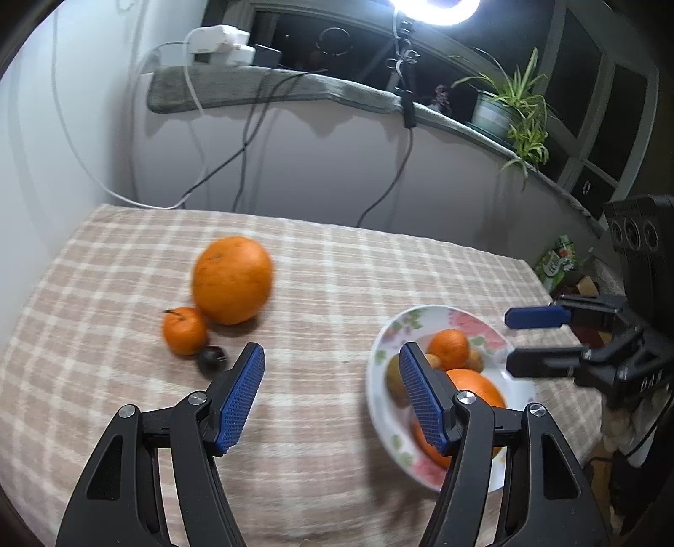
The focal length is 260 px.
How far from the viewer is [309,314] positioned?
23.6cm

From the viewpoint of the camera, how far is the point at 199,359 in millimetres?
160

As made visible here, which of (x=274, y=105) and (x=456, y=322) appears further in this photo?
(x=274, y=105)

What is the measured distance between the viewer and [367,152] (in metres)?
0.43

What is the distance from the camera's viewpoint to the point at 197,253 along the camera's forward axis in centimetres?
25.3

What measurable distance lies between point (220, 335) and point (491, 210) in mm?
647

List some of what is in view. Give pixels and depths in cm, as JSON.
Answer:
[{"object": "little dark berry-like fruit", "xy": [212, 358], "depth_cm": 16.2}, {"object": "small stemmed tangerine", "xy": [184, 330], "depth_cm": 16.3}]

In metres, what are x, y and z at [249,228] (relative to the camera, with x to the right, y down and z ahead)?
(-0.100, -0.062, 0.300)

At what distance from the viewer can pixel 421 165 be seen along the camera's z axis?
454mm

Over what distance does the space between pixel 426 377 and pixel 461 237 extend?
609mm

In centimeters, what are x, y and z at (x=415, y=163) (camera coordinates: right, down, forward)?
(16.3, -22.6, 45.1)

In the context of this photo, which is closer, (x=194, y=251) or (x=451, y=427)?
(x=451, y=427)

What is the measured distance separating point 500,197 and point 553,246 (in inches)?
16.27

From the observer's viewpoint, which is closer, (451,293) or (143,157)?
(451,293)

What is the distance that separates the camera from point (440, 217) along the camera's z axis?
0.55 meters

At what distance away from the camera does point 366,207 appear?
512 mm

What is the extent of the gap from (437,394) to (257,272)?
150mm

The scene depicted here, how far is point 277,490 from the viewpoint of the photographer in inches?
4.75
